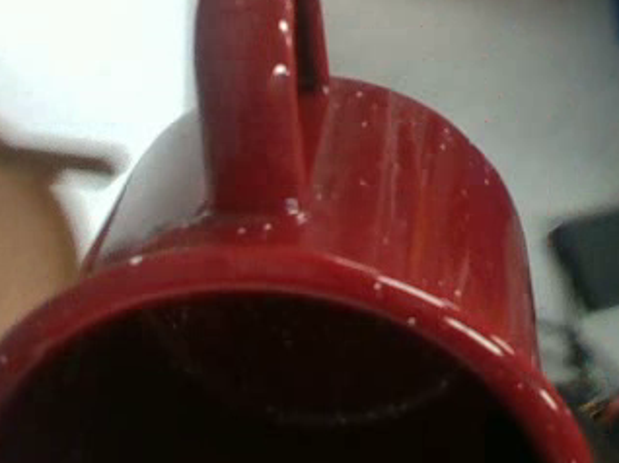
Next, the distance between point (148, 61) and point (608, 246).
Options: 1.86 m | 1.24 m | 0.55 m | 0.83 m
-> 0.83 m
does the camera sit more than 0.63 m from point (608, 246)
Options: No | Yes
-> Yes
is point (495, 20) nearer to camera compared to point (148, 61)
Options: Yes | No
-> No
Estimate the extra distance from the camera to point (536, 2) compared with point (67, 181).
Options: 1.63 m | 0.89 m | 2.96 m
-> 0.89 m
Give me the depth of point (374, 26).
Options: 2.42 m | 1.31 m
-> 1.31 m
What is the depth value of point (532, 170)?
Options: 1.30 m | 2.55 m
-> 1.30 m
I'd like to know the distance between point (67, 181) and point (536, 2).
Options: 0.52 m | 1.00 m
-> 1.00 m
